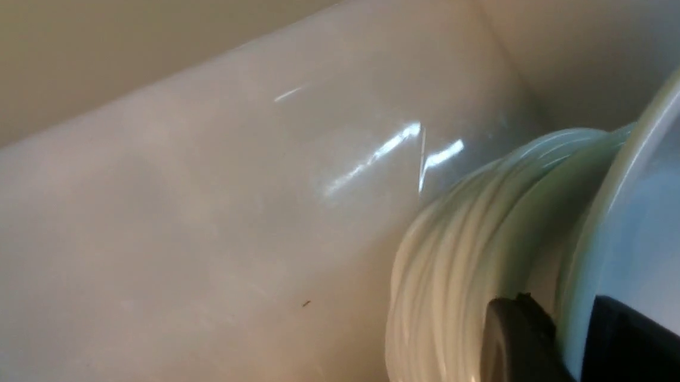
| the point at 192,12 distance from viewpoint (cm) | 22.1 |
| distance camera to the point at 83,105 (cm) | 23.7 |
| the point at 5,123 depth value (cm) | 21.9 |
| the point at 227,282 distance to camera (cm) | 24.0 |
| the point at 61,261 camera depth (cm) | 23.5 |
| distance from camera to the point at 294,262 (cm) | 24.5 |
